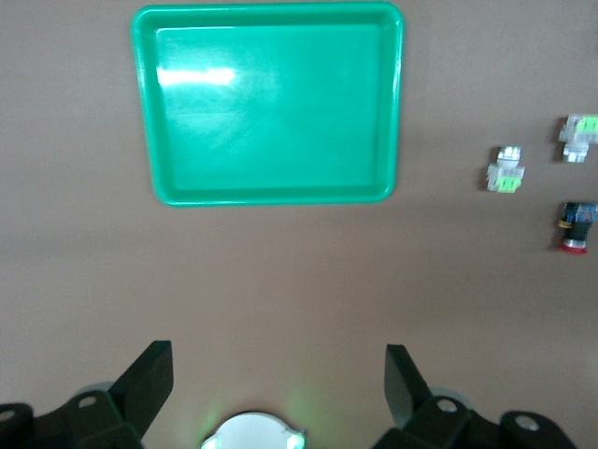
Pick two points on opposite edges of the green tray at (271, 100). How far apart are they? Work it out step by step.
True size ≈ 33.3 cm
Edge pixels: (143, 106), (398, 101)
Apparent size = sqrt((398 - 143)^2 + (106 - 101)^2) = 255 px
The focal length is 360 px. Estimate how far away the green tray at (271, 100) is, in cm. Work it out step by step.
Distance = focal length * true size / apparent size = 360 * 33.3 / 255 = 47.0 cm
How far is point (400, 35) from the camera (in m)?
0.447
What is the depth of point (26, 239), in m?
0.547
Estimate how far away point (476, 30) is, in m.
0.471
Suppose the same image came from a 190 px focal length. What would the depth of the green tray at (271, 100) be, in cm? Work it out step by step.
Distance = focal length * true size / apparent size = 190 * 33.3 / 255 = 24.8 cm
